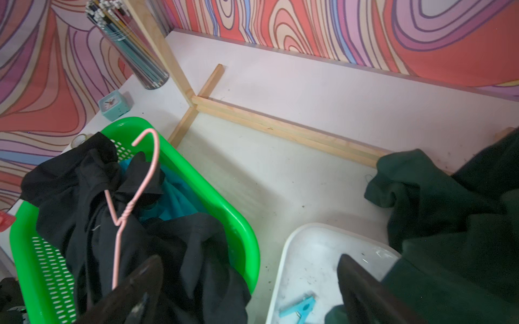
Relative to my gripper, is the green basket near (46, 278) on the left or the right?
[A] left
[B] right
A
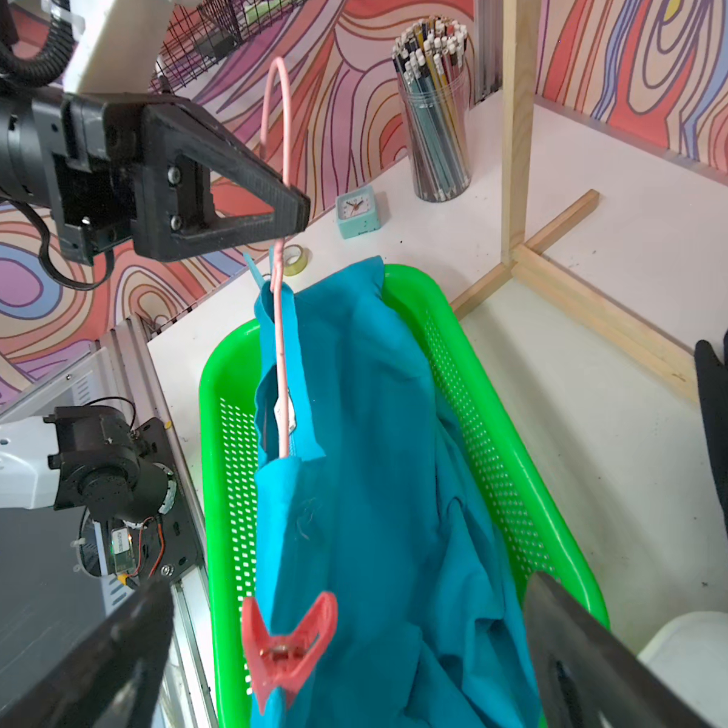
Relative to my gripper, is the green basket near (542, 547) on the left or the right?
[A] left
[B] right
B
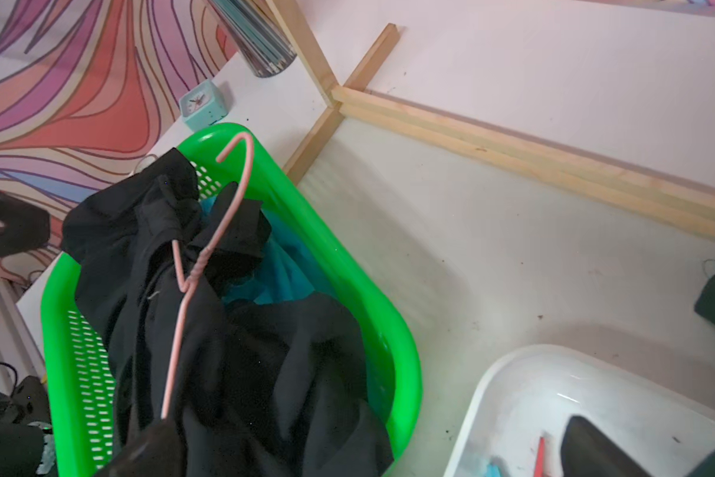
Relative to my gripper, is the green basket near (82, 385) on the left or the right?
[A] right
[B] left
B
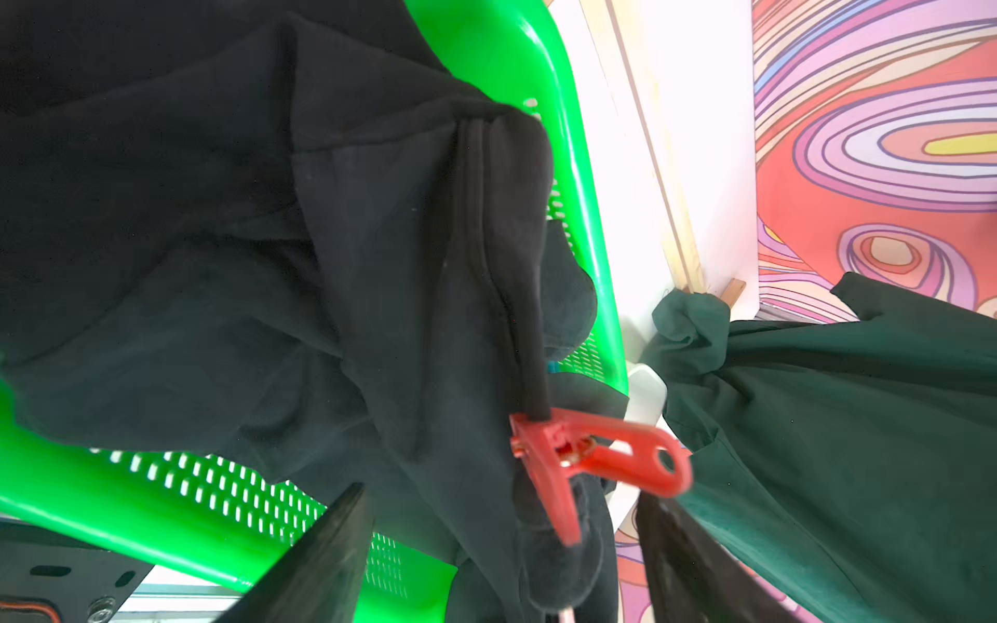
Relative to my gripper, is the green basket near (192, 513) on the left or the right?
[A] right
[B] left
B
